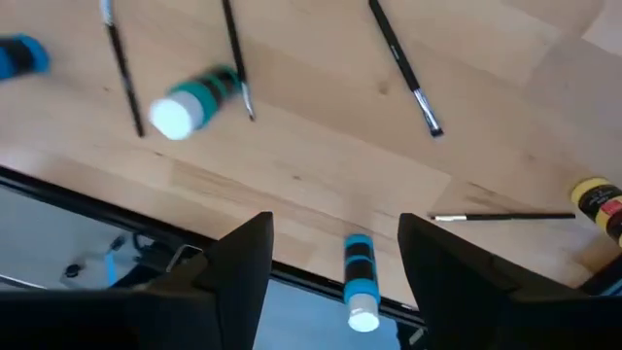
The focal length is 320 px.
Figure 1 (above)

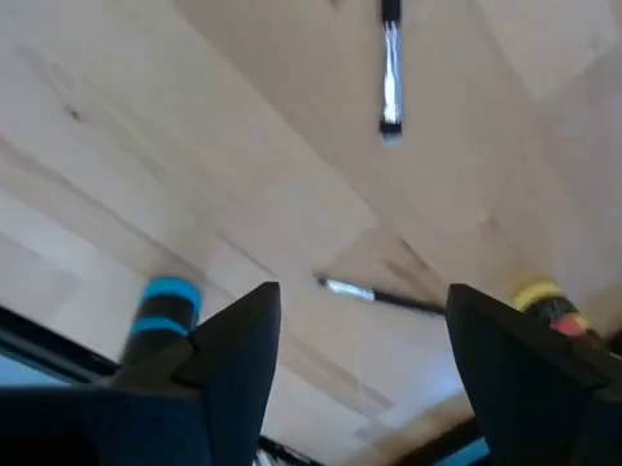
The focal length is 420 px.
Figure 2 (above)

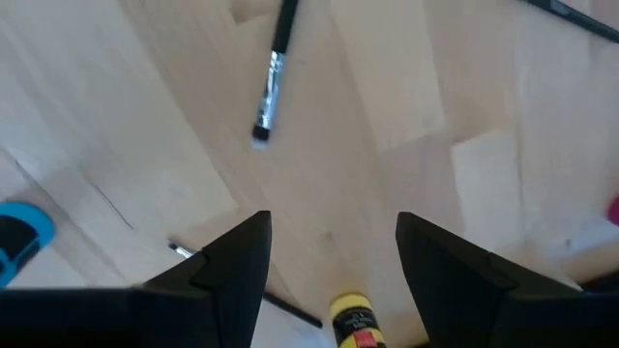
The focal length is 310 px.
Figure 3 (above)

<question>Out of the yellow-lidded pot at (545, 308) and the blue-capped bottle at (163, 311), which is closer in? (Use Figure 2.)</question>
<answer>The blue-capped bottle</answer>
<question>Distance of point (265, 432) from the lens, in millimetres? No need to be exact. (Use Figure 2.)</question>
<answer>327 millimetres</answer>
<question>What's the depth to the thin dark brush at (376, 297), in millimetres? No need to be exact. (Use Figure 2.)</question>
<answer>257 millimetres</answer>
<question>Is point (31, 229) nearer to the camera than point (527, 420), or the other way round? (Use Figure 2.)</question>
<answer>Point (527, 420)</answer>
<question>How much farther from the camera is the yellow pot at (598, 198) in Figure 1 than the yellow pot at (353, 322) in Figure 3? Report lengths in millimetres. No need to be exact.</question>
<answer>49 millimetres</answer>
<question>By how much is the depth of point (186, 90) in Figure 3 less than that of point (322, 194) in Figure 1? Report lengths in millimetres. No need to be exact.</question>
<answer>165 millimetres</answer>
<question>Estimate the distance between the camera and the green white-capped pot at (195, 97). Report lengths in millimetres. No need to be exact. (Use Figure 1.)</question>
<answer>207 millimetres</answer>
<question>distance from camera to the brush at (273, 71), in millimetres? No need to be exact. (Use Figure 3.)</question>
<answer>167 millimetres</answer>
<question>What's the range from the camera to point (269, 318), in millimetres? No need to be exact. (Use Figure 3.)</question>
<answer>250 millimetres</answer>
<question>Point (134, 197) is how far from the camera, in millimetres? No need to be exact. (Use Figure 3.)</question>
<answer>190 millimetres</answer>
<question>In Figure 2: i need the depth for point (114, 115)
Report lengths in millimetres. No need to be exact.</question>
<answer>188 millimetres</answer>
